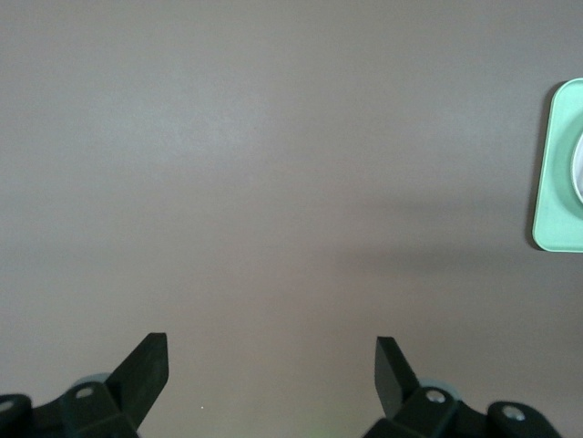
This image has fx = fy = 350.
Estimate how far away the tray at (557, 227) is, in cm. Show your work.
Real size: about 25.1 cm
Opposite edges: (557, 90), (557, 251)
Size in pixels = 251 - 90 = 161 px
Distance from the camera = focal length * real size / size in pixels = 350 * 25.1 / 161 = 54.6 cm
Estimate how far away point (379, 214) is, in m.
0.577
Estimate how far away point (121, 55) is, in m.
0.547
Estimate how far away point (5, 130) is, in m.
0.572
